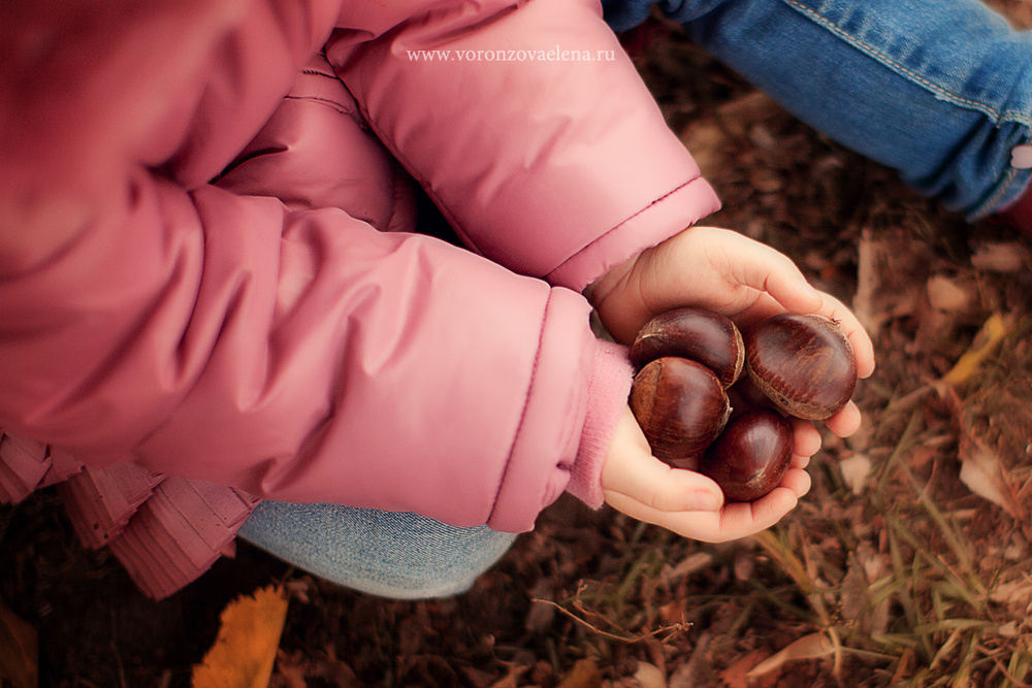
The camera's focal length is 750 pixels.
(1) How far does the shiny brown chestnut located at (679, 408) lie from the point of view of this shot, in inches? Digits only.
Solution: 9
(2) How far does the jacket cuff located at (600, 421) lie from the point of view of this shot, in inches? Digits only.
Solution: 9
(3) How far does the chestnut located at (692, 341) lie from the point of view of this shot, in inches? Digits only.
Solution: 9
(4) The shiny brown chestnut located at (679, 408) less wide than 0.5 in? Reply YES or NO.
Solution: NO
